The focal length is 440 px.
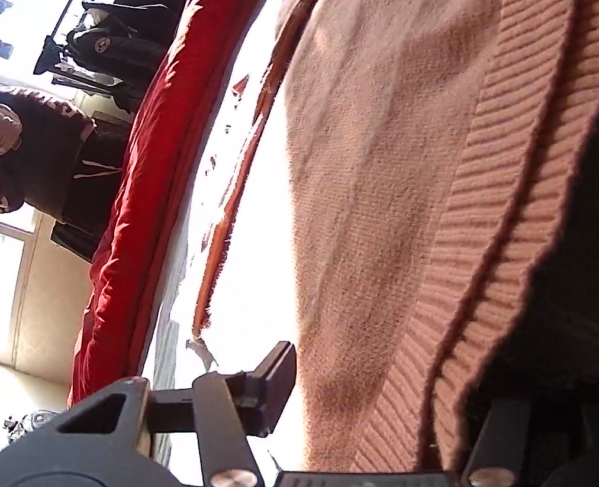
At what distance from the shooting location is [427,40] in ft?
0.68

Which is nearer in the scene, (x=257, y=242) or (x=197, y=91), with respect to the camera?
(x=257, y=242)

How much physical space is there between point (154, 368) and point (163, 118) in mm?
495

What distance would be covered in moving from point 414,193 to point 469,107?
0.04 meters

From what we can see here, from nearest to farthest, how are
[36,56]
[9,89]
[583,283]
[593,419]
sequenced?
[593,419], [583,283], [9,89], [36,56]

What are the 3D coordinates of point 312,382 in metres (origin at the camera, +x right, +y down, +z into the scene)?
(0.005, 0.071, 0.218)

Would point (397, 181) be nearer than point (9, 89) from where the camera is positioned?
Yes

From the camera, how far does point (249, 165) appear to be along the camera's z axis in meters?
0.43

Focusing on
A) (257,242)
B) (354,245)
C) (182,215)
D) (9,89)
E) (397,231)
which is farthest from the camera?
(9,89)

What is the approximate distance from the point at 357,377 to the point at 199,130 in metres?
0.79

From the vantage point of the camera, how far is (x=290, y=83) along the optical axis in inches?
15.33

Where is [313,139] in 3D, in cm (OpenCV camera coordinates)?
(0.9, -7.3, 30.5)

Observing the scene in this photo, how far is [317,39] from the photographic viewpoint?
366 mm

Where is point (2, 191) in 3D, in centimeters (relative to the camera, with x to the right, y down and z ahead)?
(-95.5, -16.3, 116.2)

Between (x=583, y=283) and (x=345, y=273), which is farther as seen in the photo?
(x=345, y=273)

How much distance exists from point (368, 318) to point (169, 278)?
24.81 inches

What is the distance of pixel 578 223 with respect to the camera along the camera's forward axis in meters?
0.11

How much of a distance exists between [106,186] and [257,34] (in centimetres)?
81.8

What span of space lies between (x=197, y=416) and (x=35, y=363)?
2.85 metres

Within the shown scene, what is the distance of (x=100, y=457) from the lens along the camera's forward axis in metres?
0.06

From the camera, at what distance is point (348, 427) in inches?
7.14

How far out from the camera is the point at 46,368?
233.6 cm

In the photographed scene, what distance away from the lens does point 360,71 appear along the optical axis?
272mm
